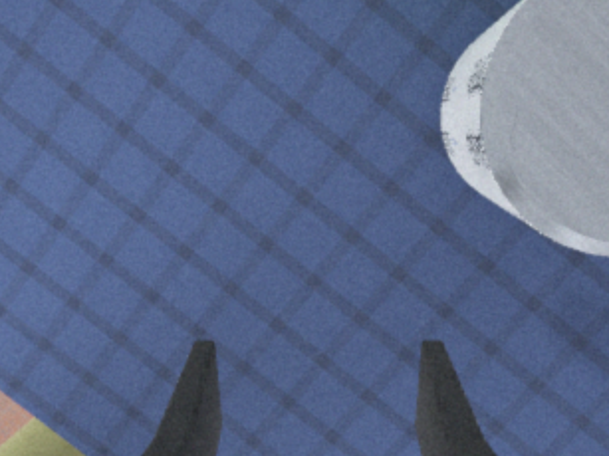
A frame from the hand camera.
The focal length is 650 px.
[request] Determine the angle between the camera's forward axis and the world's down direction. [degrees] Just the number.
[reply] 11
